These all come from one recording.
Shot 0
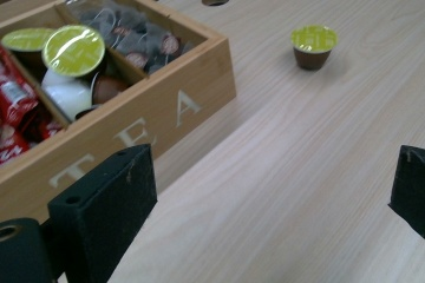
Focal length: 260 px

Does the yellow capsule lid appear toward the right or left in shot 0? left
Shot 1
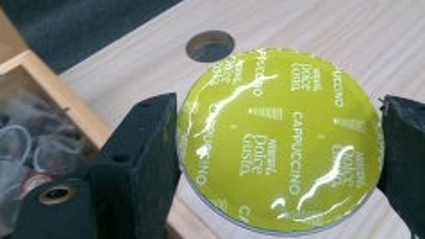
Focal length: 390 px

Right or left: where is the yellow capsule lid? right
